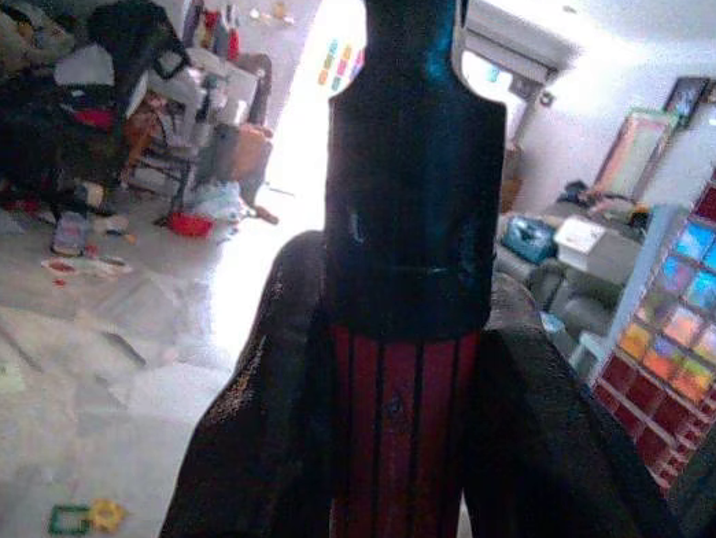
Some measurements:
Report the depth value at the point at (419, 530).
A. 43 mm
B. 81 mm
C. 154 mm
B
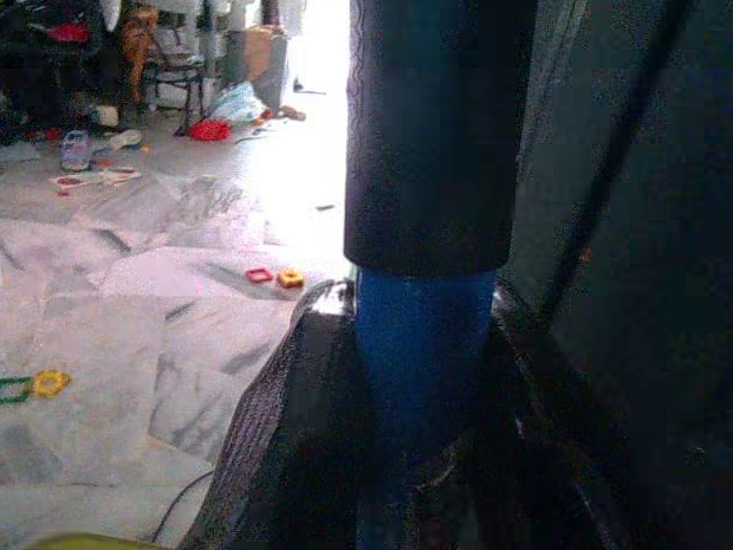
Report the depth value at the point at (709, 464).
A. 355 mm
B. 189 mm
A
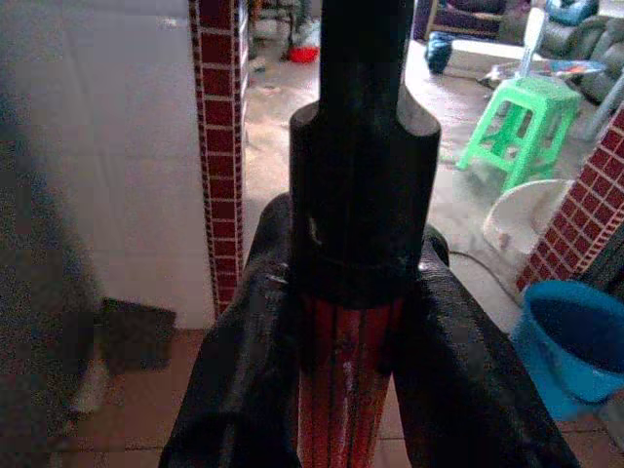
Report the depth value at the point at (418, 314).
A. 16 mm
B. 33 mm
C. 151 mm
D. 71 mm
D
